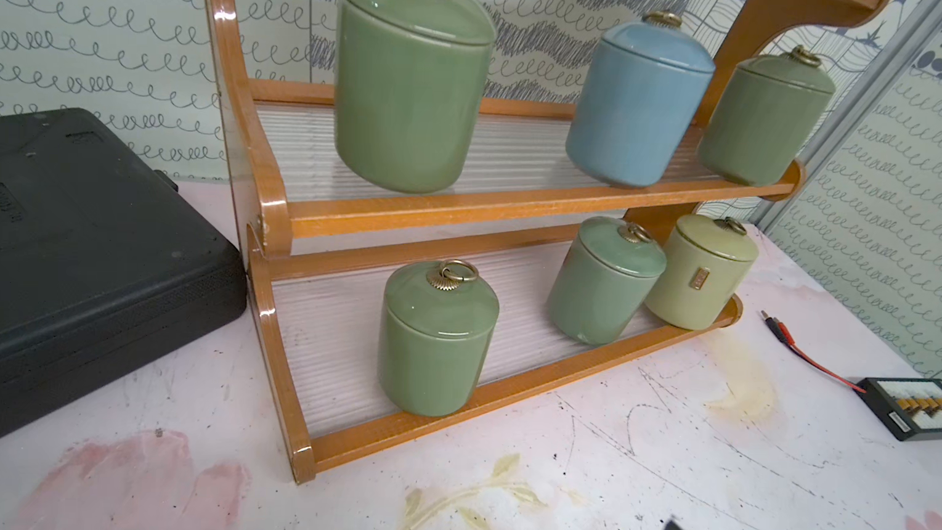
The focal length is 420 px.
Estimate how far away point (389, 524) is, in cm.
26.2
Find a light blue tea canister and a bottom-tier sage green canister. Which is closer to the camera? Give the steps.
Light blue tea canister: at (650, 71), depth ≈ 24.6 cm
Bottom-tier sage green canister: at (712, 251), depth ≈ 38.6 cm
Depths: 24.6 < 38.6
Closer to the camera: light blue tea canister
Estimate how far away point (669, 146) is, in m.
0.28
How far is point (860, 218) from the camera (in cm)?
66.7
